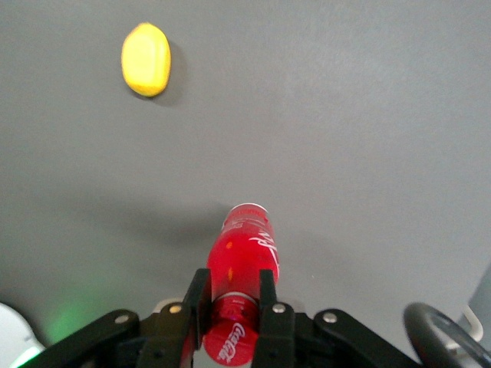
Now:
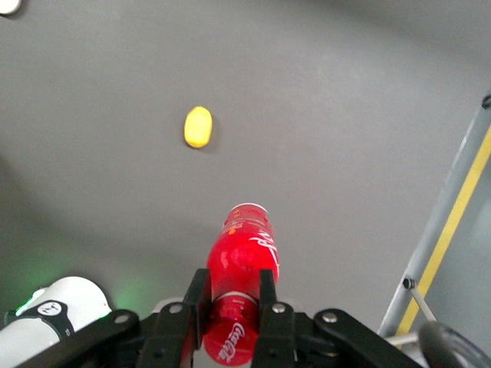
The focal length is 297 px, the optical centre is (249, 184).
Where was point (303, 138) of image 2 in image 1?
[320, 74]
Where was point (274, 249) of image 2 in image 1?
moved
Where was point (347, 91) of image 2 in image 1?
out of view
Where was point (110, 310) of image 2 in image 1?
[36, 345]
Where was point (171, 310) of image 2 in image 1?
on the gripper
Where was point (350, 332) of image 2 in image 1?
on the gripper
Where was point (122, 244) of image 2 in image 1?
[46, 250]
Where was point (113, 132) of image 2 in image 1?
[7, 74]
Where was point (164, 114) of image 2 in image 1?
[89, 41]
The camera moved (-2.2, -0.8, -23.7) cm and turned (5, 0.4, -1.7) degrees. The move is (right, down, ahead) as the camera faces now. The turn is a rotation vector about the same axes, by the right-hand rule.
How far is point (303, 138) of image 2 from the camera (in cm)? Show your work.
Match in image 1: (320, 74)
Lens distortion: small
With the camera's turn undone = (320, 74) rotated by (-5, -0.4, 1.7) degrees = (319, 105)
Shift in y = 105 - 138 = -33 px
Pixels from centre = 105 - 184 = -79 px
Depth = (focal length · move down - pixels from centre · move ahead) / shift = (297 · (-0.8) - (-79) · (-23.7)) / (-33) = (-237.6 - 1872.3) / (-33) = -2109.9 / (-33) = 63.9 cm
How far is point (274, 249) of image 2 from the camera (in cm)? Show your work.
Match in image 1: it moved, so can't triangulate
Depth by eye ≈ 19.6 cm
